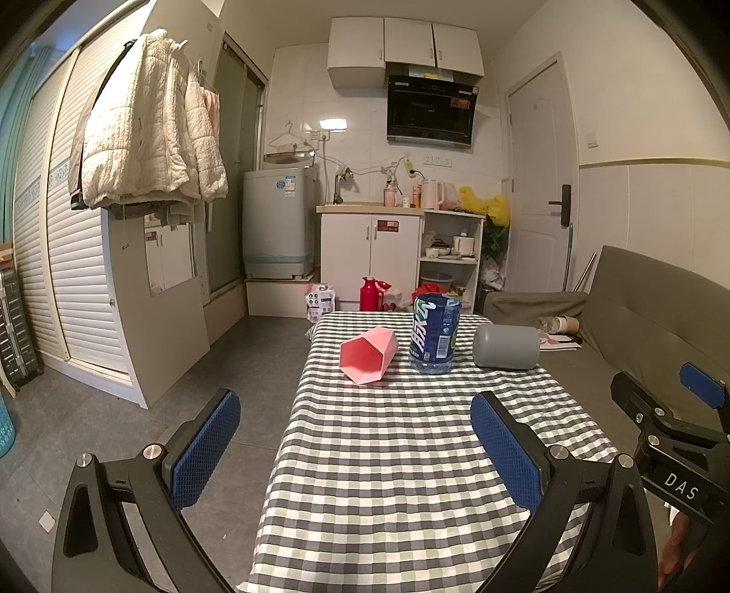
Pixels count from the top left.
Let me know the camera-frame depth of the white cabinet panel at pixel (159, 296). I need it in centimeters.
Around 103.6 cm

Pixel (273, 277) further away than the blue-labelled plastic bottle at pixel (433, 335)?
Yep

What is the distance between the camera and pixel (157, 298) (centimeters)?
Around 102.1 cm

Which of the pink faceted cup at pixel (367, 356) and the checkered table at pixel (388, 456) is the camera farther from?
The pink faceted cup

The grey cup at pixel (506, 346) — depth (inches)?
Around 15.2 in

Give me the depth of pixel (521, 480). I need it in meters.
Around 0.061 m

